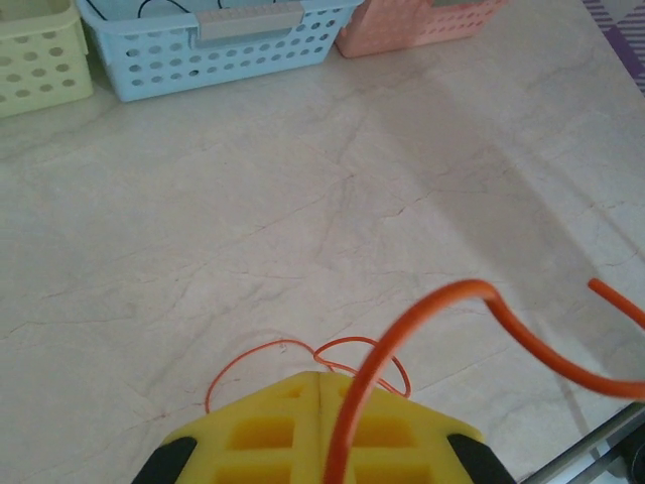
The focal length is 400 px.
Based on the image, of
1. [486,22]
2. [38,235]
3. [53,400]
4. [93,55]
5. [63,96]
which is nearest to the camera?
[53,400]

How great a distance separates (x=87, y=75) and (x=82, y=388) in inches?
8.45

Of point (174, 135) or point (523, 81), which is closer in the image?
point (174, 135)

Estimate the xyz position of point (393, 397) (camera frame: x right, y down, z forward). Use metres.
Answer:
(0.015, 0.030, 0.076)

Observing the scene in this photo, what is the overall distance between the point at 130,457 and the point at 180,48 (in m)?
0.270

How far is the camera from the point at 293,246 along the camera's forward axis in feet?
1.029

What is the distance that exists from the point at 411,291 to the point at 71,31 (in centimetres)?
29.8

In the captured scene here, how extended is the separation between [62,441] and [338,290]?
201mm

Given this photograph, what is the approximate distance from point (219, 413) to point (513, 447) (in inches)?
12.72

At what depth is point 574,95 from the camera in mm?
491

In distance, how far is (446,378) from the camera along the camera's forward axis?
12.35 inches

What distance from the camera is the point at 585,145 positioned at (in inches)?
18.22

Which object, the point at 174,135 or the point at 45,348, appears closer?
the point at 45,348

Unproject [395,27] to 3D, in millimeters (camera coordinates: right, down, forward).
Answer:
(75, -206, 375)

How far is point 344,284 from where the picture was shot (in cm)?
31.5

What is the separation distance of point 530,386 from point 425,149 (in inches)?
9.16

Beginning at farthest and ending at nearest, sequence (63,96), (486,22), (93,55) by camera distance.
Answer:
(486,22) → (93,55) → (63,96)

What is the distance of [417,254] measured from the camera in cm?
34.5

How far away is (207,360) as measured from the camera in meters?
0.268

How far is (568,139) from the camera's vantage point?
1.504 feet

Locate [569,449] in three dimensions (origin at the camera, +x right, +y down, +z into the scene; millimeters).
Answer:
(209, 170, 324)

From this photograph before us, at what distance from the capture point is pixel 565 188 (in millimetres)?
429

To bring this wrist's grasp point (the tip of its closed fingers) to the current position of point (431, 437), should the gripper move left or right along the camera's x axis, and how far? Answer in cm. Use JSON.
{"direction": "right", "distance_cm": 1.7}

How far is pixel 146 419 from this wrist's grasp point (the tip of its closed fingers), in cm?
20.2

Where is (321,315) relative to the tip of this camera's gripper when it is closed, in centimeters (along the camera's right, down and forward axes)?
(0.3, 1.9, 20.9)

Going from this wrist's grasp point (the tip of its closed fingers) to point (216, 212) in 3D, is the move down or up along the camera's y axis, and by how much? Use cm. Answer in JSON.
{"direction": "up", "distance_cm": 5.9}

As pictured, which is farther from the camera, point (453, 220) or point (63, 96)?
point (453, 220)
